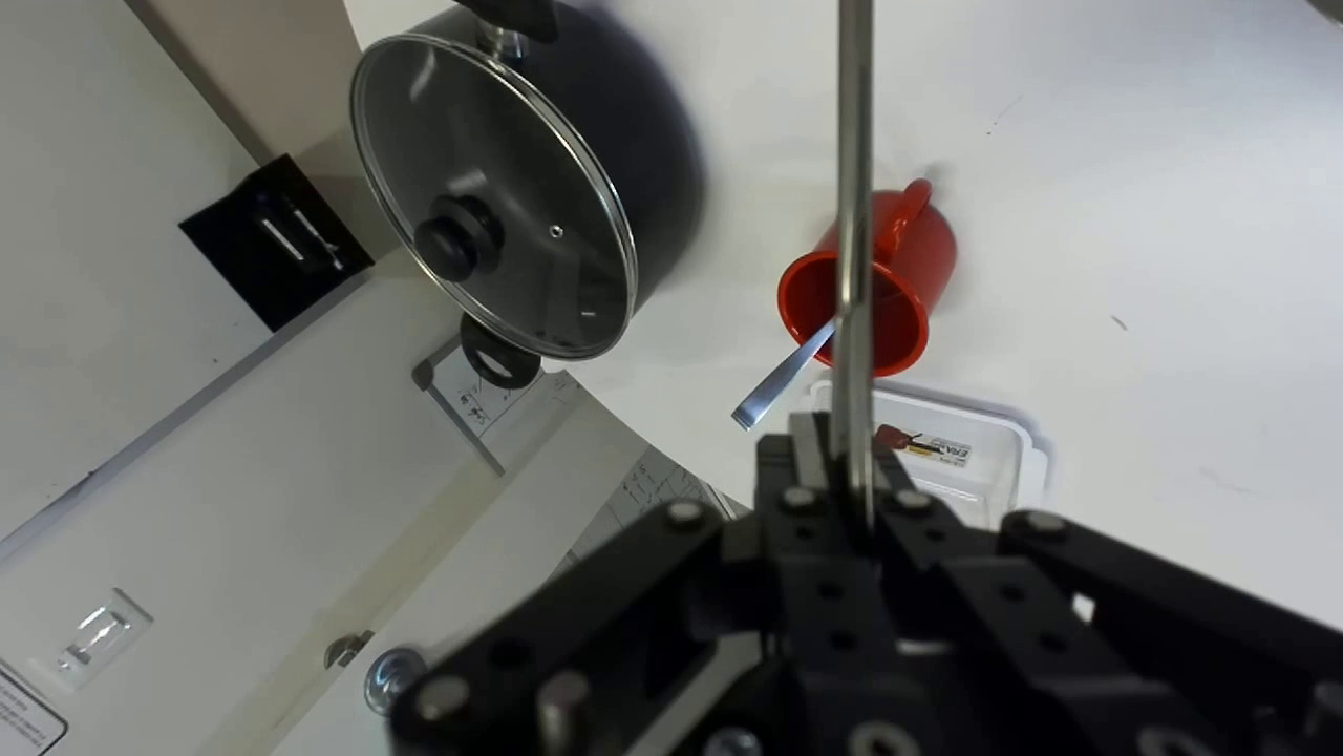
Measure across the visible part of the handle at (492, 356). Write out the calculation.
Physical size ~ 7.1 cm
Edge pixels: (460, 338), (532, 379)
Apparent size = sqrt((532 - 460)**2 + (379 - 338)**2) = 83 px
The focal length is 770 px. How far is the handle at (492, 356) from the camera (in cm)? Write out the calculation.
Depth = focal length * physical size / apparent size = 770 * 7.1 / 83 = 65.9 cm
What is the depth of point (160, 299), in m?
1.116
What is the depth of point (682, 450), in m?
0.786
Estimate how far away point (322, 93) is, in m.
1.311
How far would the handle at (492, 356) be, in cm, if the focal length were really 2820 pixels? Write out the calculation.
Depth = focal length * physical size / apparent size = 2820 * 7.1 / 83 = 241.2 cm
